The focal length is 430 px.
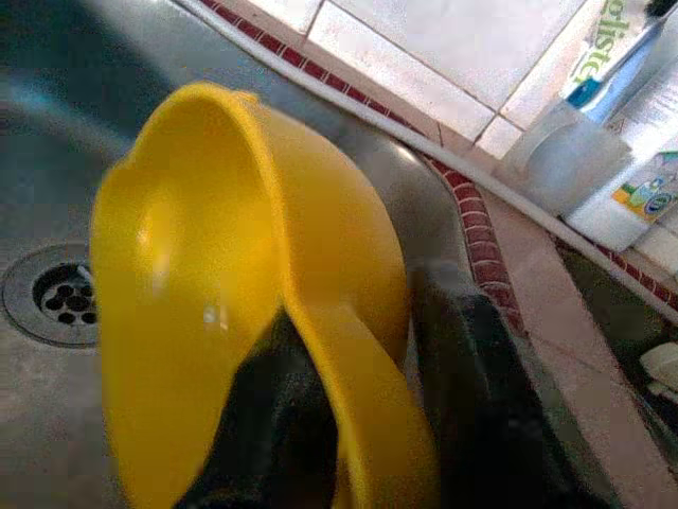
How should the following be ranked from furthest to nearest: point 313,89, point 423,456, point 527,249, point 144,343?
point 313,89
point 527,249
point 144,343
point 423,456

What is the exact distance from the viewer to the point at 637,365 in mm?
429

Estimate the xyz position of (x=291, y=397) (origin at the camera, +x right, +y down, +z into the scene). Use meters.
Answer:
(-0.006, 0.020, 0.057)

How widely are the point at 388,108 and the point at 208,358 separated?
266 mm

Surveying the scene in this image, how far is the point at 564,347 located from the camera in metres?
0.209

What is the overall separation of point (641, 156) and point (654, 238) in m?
0.157

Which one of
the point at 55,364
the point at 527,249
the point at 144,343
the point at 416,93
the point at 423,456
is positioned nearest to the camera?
the point at 423,456

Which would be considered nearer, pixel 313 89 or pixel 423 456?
pixel 423 456

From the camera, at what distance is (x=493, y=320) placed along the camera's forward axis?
67 mm

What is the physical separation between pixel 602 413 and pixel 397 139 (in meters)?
0.227

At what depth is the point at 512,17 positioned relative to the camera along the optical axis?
1.195 feet

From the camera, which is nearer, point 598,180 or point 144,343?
point 144,343

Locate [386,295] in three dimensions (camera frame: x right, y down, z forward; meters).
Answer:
(0.010, 0.009, 0.085)

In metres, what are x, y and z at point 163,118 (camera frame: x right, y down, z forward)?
(-0.046, -0.034, 0.112)

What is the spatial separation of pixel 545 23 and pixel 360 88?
0.557ft

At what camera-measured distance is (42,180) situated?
312mm

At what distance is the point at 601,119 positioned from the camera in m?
0.306

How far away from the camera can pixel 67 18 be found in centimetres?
31.3

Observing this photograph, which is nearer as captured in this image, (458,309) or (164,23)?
(458,309)

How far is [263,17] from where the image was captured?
35.8 cm

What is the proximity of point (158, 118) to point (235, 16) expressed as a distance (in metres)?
0.257

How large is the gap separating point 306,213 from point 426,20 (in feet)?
1.209

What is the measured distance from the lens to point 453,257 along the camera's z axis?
26.8 centimetres
